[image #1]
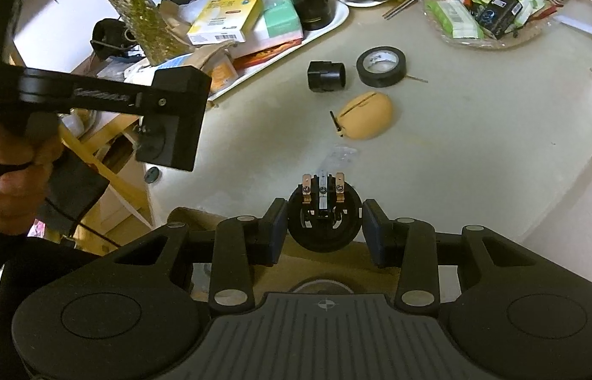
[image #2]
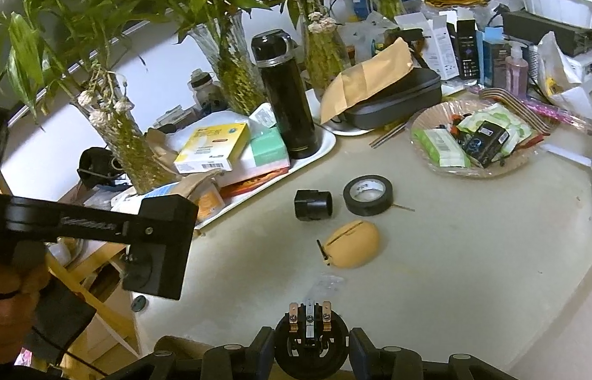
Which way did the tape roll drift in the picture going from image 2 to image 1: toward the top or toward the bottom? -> toward the top
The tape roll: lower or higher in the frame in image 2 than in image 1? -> lower
